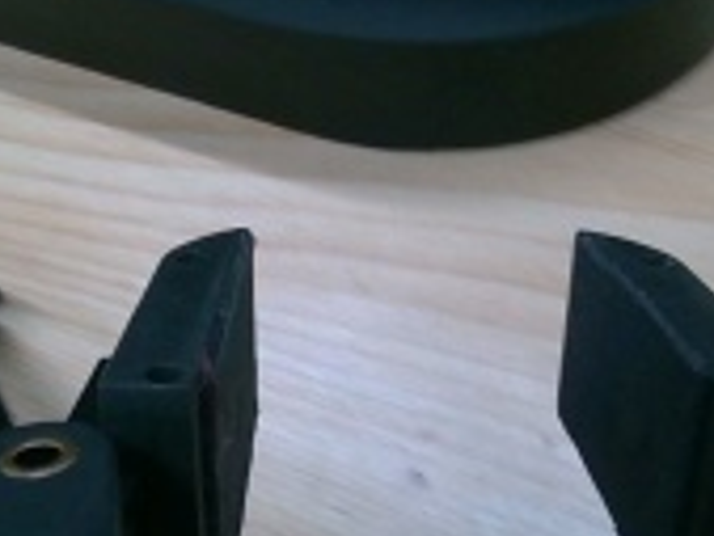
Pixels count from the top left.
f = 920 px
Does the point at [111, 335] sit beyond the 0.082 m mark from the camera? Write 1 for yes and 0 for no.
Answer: 1
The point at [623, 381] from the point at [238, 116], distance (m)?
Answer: 0.139 m.
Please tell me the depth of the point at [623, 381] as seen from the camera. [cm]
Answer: 9.1 cm.
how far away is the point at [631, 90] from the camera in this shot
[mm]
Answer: 192 mm.
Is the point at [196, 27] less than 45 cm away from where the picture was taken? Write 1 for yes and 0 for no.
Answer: 1
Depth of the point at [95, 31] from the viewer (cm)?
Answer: 21.2 cm.
